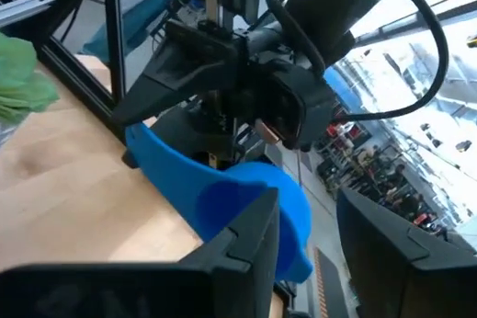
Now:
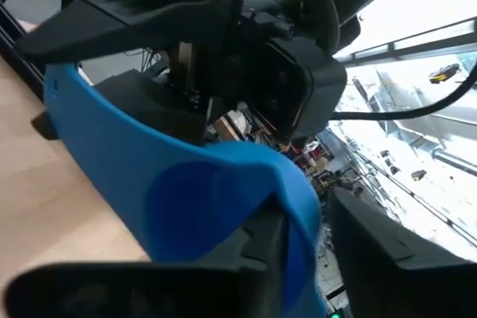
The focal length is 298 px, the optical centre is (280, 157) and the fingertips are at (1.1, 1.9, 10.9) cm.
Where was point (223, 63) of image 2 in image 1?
[240, 95]
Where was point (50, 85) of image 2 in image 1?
[129, 136]
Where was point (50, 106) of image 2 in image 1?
[132, 149]
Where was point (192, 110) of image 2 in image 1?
[221, 132]
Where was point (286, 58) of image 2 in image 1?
[284, 88]
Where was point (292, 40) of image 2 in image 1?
[290, 71]
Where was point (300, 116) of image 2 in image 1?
[301, 130]
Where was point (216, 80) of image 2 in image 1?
[236, 107]
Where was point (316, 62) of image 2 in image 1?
[307, 89]
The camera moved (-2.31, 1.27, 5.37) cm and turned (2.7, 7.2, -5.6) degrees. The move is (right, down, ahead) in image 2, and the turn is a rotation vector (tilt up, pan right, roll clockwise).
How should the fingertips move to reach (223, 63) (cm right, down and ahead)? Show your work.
Match in image 1: (240, 95)
Lens distortion: small
Without the rotation = (240, 95) rotated by (-2.7, -7.2, 5.6) degrees = (207, 103)
Parallax in y = 103 - 63 = 40 px
Pixels from centre = 103 - 157 = -54 px
Depth = (focal length × move down - pixels from centre × move ahead) / parallax = (298 × 1.27 - (-54) × 5.37) / 40 = (378.46 - (-289.98)) / 40 = 668.44 / 40 = 16.7 cm
Right of the camera = (x - centre x) × depth / focal length = (223 - 280) × 16.7 / 298 = -3.2 cm
Down from the camera = (y - centre y) × depth / focal length = (63 - 157) × 16.7 / 298 = -5.3 cm
Offset = (right, down, depth) - fingertips = (-3.2, -5.3, 16.7) - (1.1, 1.9, 10.9) = (-4.3, -7.2, 5.8) cm
Between the fingers? no
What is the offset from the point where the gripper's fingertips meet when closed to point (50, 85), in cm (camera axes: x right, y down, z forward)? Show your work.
Match in image 1: (129, 136)
Lens distortion: small
Without the rotation = (129, 136) rotated by (-2.7, -7.2, 5.6) degrees = (82, 131)
Parallax in y = 131 - 85 = 46 px
Pixels from centre = 131 - 157 = -26 px
Depth = (focal length × move down - pixels from centre × move ahead) / parallax = (298 × 1.27 - (-26) × 5.37) / 46 = (378.46 - (-139.62)) / 46 = 518.08 / 46 = 11.3 cm
Right of the camera ≈ -8.9 cm
Down from the camera ≈ -2.7 cm
Offset = (right, down, depth) - fingertips = (-8.9, -2.7, 11.3) - (1.1, 1.9, 10.9) = (-10.0, -4.6, 0.4) cm
Between the fingers? no
